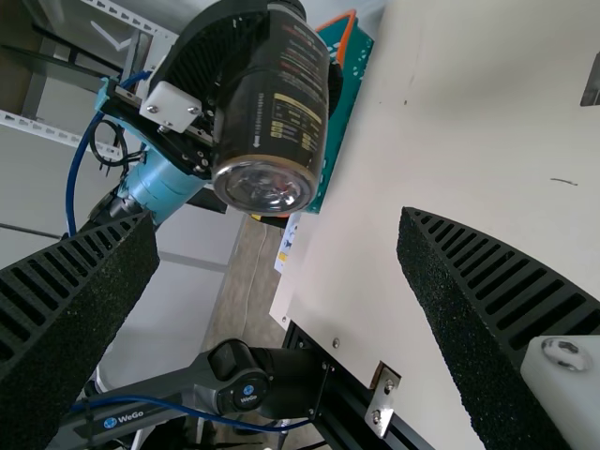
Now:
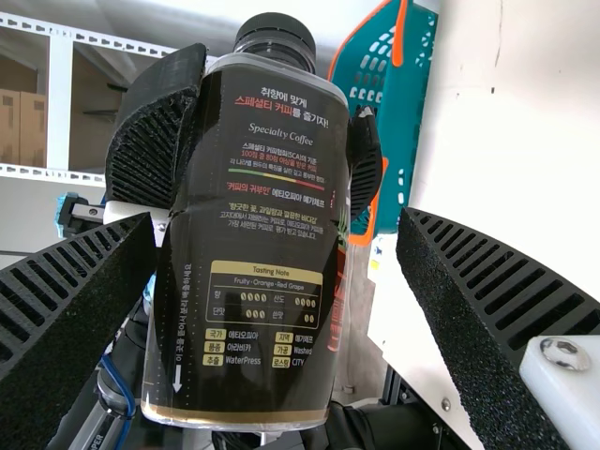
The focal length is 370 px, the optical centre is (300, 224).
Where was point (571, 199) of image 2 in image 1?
[445, 182]
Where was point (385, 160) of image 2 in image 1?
hidden
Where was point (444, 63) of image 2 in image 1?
[373, 77]
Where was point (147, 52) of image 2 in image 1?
[93, 3]
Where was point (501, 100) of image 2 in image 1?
[410, 110]
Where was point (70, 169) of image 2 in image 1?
out of view
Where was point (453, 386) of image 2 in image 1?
[343, 328]
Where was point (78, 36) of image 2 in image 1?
out of view
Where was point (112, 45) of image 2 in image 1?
out of view
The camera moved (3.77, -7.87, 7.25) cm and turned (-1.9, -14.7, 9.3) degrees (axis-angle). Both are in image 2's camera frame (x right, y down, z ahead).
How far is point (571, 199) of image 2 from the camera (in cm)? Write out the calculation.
Same point in image 1: (445, 182)
Lens distortion: small
Corrected for the turn = (445, 182) rotated by (1.9, 14.7, -9.3) degrees = (559, 127)
Parallax in y = 127 - 199 = -72 px
Pixels from centre = 127 - 224 = -97 px
Depth = (focal length · move down - pixels from centre · move ahead) / parallax = (370 · (-7.87) - (-97) · 7.25) / (-72) = (-2911.9 - (-703.25)) / (-72) = -2208.65 / (-72) = 30.7 cm
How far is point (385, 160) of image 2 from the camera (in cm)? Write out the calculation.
Same point in image 1: hidden, so can't triangulate
Depth ≈ 50.9 cm
